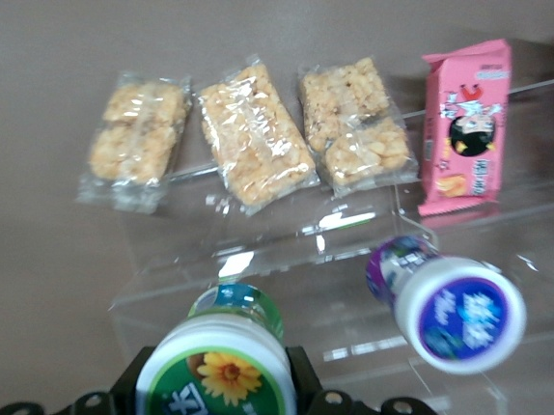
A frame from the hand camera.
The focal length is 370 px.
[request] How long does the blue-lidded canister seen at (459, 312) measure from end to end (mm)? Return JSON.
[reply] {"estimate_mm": 89}
